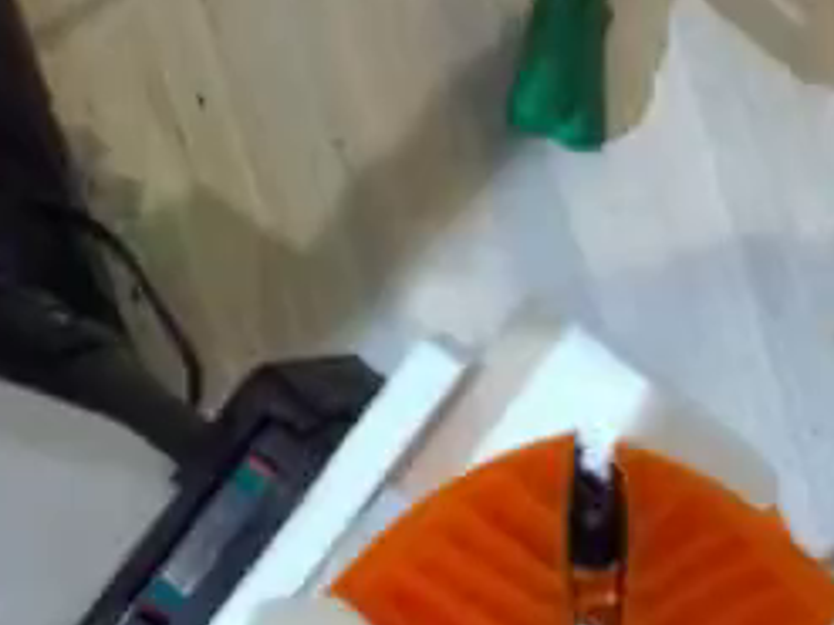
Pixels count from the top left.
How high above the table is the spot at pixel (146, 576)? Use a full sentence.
The spot at pixel (146, 576) is 205 millimetres above the table.

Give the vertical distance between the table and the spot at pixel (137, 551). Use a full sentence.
Measured up from the table, the spot at pixel (137, 551) is at 204 millimetres.

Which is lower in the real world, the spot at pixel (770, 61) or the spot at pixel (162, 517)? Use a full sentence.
Of the spot at pixel (770, 61) and the spot at pixel (162, 517), the spot at pixel (770, 61) is lower.

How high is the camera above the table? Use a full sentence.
The camera is 383 millimetres above the table.

